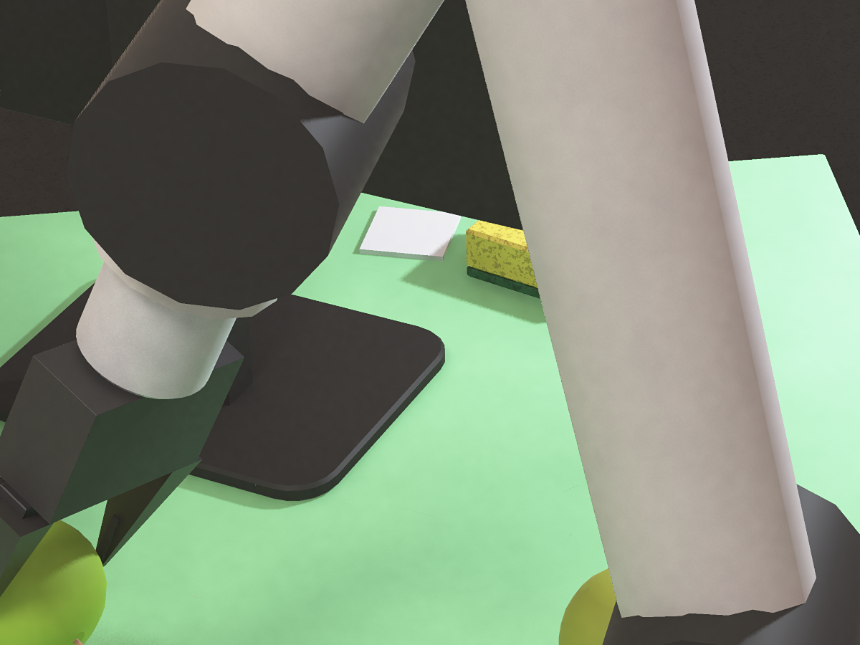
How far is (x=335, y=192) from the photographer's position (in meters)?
1.112

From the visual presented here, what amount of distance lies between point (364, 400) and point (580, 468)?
12.7cm

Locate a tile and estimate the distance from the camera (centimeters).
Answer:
[410, 233], 178.7 centimeters

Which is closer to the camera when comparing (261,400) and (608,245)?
(608,245)

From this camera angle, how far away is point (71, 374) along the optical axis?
3.984 ft

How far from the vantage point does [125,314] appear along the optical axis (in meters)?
1.200

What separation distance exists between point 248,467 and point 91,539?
0.092 metres

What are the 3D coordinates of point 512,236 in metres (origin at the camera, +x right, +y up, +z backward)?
(0.048, 0.049, -1.725)

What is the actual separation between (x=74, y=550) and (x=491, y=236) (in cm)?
48.5

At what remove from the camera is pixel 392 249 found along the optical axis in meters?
1.772

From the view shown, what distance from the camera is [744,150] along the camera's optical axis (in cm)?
373.6

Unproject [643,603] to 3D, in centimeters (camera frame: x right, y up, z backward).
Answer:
(8.5, -11.2, -119.3)

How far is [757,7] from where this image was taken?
406.5 cm

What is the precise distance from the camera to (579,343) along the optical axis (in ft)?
3.721

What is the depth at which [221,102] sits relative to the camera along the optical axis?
1103mm

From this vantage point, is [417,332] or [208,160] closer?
[208,160]

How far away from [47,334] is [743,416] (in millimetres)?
639

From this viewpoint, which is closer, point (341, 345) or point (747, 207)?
point (341, 345)
